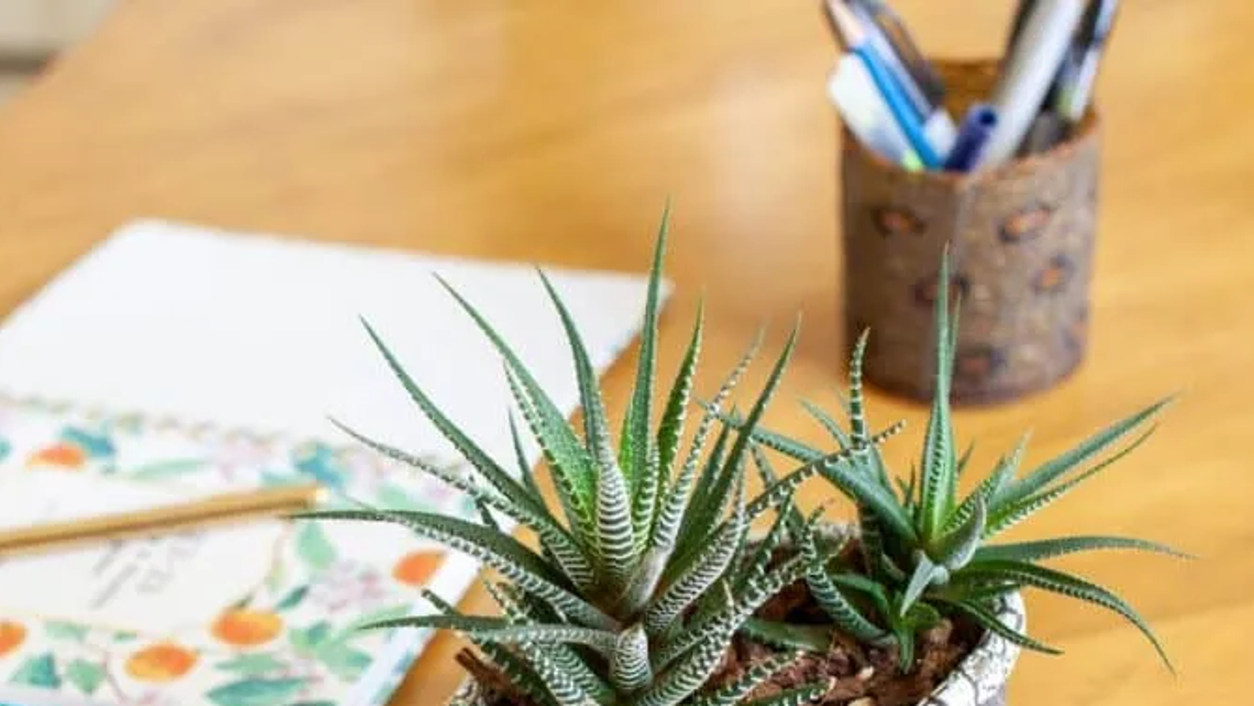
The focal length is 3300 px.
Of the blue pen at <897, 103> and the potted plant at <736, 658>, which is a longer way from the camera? blue pen
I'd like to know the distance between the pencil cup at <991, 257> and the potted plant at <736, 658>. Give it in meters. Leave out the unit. 0.248
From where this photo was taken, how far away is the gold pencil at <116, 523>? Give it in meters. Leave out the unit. 0.986
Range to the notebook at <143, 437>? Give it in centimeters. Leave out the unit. 103.2
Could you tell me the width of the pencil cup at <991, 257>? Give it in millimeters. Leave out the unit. 79
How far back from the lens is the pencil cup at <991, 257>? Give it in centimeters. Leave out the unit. 101.0
